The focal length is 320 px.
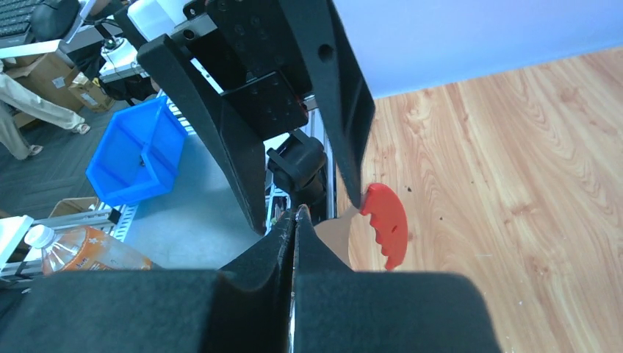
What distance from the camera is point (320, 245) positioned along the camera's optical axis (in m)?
0.098

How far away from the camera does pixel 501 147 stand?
21.34 inches

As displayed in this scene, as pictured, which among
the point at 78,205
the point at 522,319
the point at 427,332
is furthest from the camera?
the point at 78,205

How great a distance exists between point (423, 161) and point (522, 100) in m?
0.226

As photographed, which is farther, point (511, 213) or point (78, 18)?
point (78, 18)

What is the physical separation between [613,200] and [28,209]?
3204 mm

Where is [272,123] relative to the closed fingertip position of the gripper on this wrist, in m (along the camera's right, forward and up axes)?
(-0.020, 0.072, 0.055)

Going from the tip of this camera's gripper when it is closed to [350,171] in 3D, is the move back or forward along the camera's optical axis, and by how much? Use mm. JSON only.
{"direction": "forward", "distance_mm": 19}

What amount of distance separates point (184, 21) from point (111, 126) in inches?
28.55

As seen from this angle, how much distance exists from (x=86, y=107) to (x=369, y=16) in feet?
11.251

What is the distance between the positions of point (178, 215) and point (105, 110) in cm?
292.6

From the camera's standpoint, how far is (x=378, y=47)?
68.8 cm

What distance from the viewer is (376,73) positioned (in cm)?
73.6

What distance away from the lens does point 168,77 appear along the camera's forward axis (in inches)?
6.72

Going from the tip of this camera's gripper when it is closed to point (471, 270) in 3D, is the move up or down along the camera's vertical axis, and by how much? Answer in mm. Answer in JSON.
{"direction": "down", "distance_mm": 114}

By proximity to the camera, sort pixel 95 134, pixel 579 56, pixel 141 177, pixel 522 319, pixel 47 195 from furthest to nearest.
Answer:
pixel 95 134 → pixel 47 195 → pixel 141 177 → pixel 579 56 → pixel 522 319

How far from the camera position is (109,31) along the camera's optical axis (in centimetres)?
65.1

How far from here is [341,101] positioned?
165 millimetres

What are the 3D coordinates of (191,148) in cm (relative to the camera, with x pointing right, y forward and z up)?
(-29.9, 80.5, 6.8)

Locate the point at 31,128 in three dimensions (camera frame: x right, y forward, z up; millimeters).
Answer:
(-2914, 3283, 486)

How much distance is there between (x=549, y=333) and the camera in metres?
0.372

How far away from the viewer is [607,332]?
0.357 metres

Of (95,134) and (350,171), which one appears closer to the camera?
(350,171)

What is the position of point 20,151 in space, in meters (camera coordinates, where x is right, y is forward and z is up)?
(-2.680, 2.906, 0.212)

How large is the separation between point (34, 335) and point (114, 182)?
0.816m

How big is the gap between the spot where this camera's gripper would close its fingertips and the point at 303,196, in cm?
39.7
